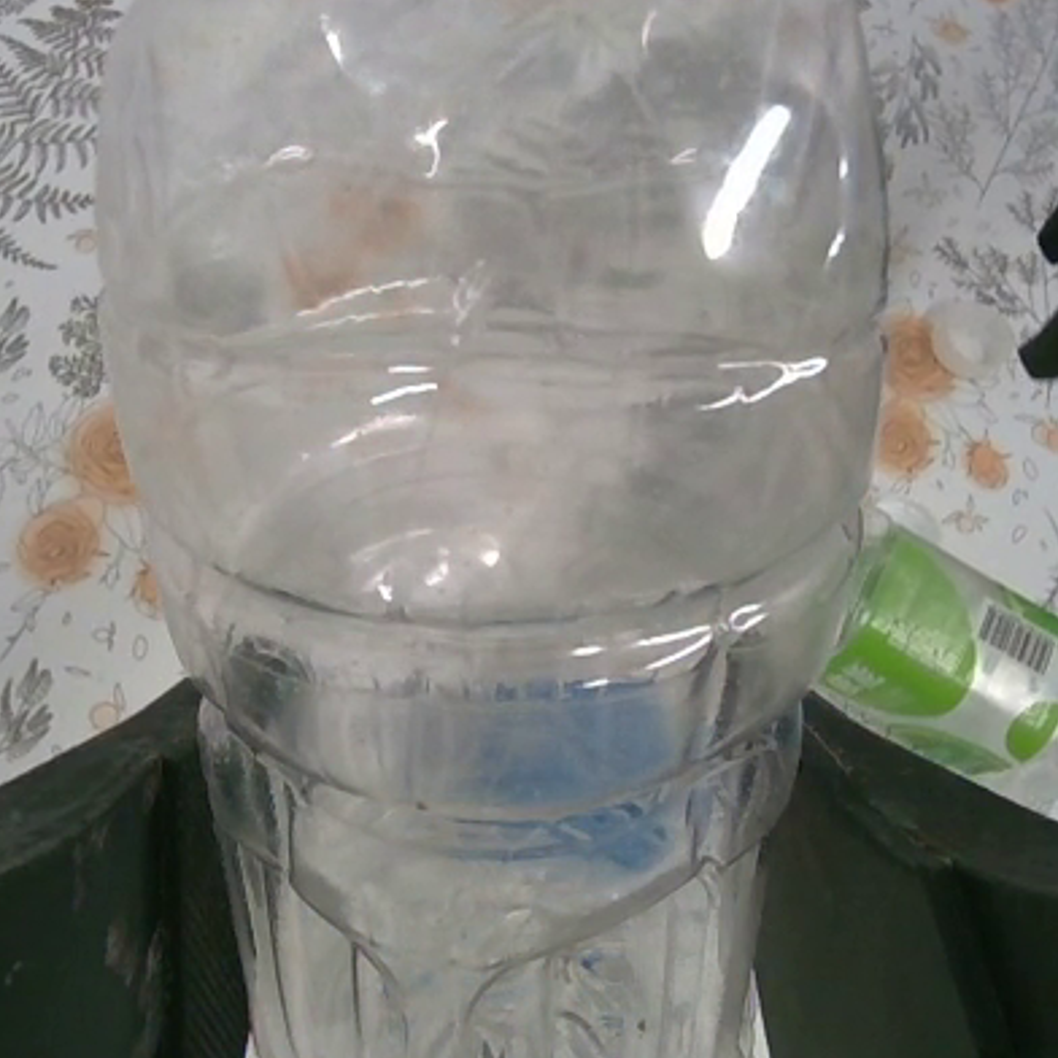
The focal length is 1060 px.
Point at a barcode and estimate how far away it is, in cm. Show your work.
Position in the image: (1008, 632)
Endpoints: (984, 620), (1052, 659)
Apparent size = √((1052 − 984)² + (659 − 620)²) = 78 px
Physical size ≈ 2.6 cm
Distance = focal length × physical size / apparent size = 1060 × 2.6 / 78 = 35.3 cm
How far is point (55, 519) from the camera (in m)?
0.378
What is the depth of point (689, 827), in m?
0.076
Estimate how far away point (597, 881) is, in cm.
7.3
